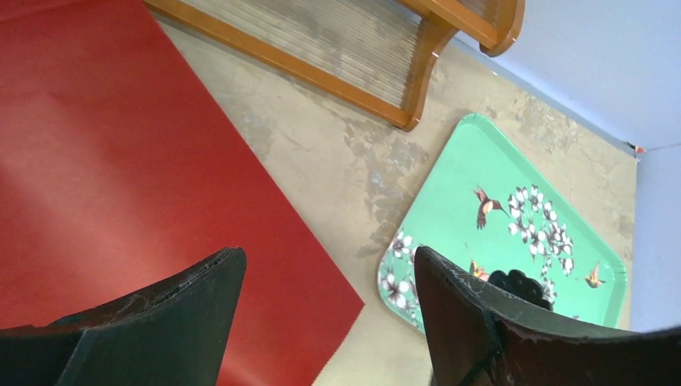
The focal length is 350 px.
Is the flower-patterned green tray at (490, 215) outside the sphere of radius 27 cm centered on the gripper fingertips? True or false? True
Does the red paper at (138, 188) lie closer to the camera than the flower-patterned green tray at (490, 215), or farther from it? closer
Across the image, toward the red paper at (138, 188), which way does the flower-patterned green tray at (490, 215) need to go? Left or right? left
